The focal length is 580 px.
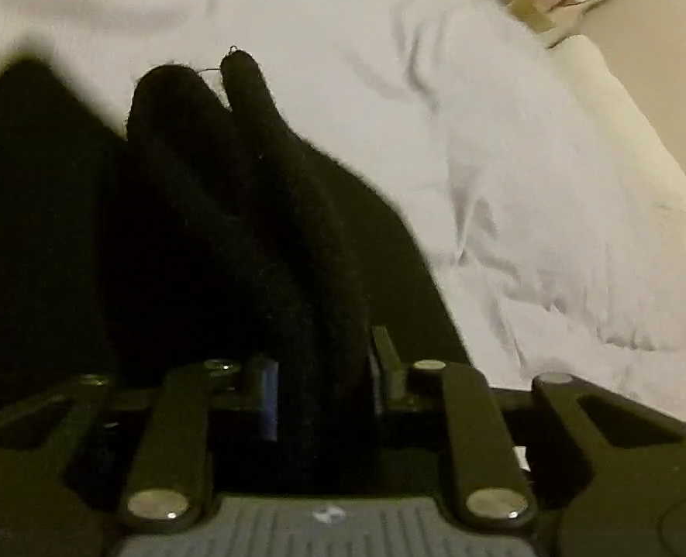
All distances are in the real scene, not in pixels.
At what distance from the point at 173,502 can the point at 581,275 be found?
0.666 metres

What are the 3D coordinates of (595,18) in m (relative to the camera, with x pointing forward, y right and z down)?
(1.632, 0.846, -0.833)

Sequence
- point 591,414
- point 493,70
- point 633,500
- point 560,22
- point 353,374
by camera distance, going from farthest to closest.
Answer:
point 560,22
point 493,70
point 353,374
point 591,414
point 633,500

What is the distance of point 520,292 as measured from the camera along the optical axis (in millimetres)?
575

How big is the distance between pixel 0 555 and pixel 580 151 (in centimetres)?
89.1

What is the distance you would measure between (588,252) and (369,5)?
457 mm

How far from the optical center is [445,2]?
897 mm

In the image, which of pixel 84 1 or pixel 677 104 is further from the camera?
pixel 677 104

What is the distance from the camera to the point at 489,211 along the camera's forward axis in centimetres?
59.8

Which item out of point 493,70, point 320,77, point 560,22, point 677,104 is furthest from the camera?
point 560,22

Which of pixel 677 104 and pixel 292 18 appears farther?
pixel 677 104

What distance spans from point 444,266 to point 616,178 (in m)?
0.626

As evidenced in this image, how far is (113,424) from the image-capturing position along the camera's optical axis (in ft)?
0.294

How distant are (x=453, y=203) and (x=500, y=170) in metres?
0.106

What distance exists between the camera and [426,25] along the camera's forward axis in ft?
2.622

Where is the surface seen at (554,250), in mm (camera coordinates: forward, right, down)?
(633, 243, -28)

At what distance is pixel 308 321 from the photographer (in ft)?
0.409

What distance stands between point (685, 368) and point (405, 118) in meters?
0.627

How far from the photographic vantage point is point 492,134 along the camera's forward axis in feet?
2.251

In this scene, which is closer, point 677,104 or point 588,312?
point 588,312

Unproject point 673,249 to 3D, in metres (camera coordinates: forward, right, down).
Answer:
(1.019, 0.660, -0.040)

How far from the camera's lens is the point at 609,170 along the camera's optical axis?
3.011ft

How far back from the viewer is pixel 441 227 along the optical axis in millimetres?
537
